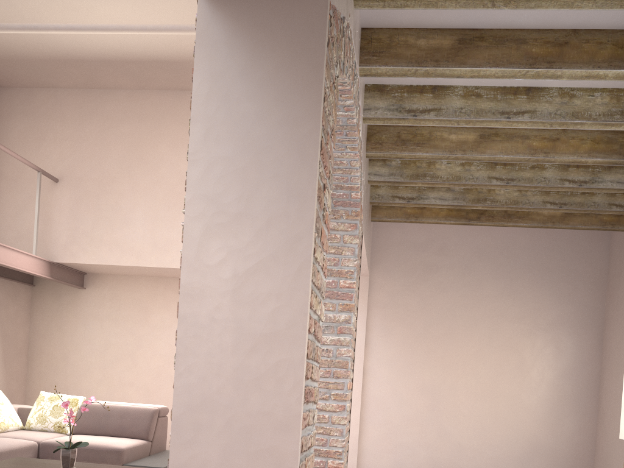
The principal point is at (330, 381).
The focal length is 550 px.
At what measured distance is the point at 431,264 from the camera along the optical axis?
604 cm

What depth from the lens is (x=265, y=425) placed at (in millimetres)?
1609

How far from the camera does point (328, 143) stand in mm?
1832

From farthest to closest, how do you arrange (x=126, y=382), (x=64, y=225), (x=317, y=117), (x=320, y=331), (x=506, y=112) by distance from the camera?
(x=126, y=382) > (x=64, y=225) > (x=506, y=112) > (x=320, y=331) > (x=317, y=117)

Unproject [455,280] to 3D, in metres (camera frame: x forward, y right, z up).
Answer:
(6.02, 1.36, 1.11)

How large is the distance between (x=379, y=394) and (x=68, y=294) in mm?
4277

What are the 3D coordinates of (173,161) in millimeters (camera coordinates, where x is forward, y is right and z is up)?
(6313, -1791, 2512)

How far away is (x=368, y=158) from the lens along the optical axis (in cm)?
426

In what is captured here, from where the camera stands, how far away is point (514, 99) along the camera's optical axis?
128 inches

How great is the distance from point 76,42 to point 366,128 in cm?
365

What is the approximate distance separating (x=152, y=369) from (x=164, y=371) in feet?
0.51

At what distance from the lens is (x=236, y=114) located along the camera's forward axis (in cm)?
161

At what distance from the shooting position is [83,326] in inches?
281

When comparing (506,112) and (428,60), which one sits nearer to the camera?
(428,60)

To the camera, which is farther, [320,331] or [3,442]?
[3,442]

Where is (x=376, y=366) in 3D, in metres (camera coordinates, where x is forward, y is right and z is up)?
(6.11, 0.51, 0.17)

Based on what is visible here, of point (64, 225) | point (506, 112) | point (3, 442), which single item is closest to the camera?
point (506, 112)

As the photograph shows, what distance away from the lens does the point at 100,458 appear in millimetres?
4838

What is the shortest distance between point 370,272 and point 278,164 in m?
4.58

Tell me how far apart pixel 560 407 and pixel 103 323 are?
562 cm

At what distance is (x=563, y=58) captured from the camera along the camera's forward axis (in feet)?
8.85

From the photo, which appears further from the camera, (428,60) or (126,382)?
(126,382)

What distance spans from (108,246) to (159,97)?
5.91 ft
